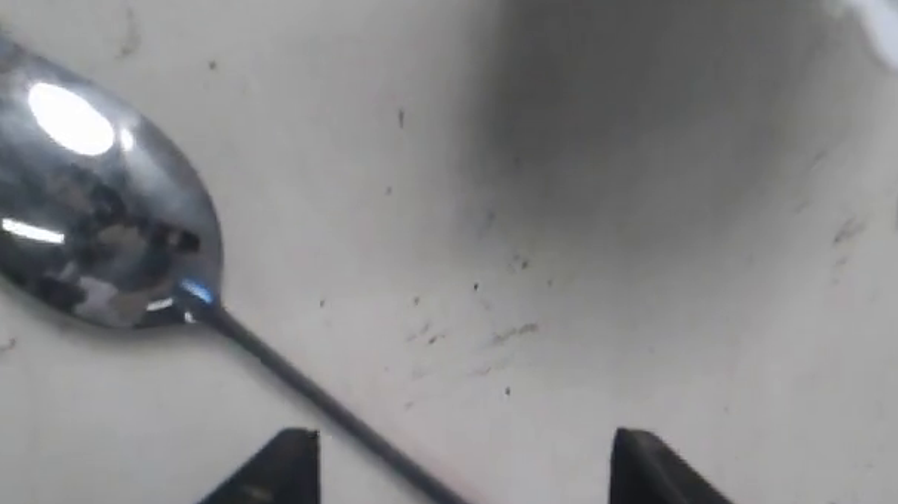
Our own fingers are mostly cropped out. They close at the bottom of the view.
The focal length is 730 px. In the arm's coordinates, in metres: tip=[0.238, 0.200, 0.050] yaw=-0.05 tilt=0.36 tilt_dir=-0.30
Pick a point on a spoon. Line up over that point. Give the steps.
Spoon: pixel (111, 245)
Where the gripper would land: (375, 313)
Gap right in the picture ≈ -0.052 m
Gap up in the picture ≈ 0.025 m
Picture right, in the arm's axes = (cos(yaw), sin(yaw)) = (cos(-0.05), sin(-0.05)) = (0.999, -0.050)
Picture up, in the arm's axes = (-sin(yaw), cos(yaw)) = (0.050, 0.999)
Move = gap right · picture right + gap up · picture up = -0.052 · (0.999, -0.050) + 0.025 · (0.050, 0.999) = (-0.051, 0.028) m
New position = tip + move = (0.238, 0.200) + (-0.051, 0.028) = (0.187, 0.228) m
Length of the move = √((-0.051)² + 0.028²) = 0.058 m
Lined up to begin with (within 0.02 m)? 0.058 ≥ 0.02, so no
